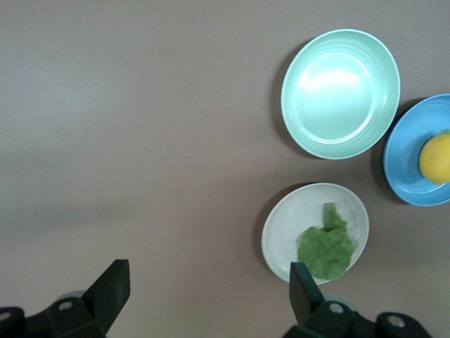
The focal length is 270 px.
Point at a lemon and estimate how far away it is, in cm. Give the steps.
Location: (436, 157)
Edges: (434, 136), (434, 183)
Size in the image = 183 − 136 = 47 px
True size ≈ 7.9 cm
Depth = focal length × true size / size in the image = 270 × 7.9 / 47 = 45.4 cm
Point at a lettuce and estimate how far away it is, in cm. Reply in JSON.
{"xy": [326, 248], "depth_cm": 50.0}
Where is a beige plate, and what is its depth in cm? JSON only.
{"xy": [285, 229], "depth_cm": 49.5}
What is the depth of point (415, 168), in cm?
49.1
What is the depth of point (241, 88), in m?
0.43
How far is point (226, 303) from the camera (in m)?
0.52
